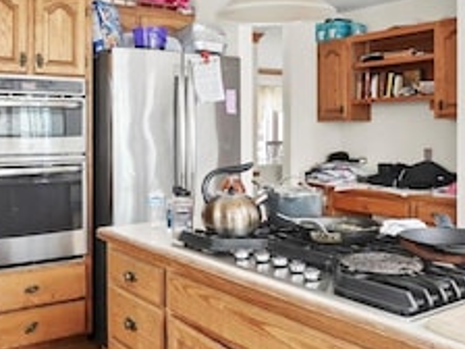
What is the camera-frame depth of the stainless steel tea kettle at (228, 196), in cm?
171.5
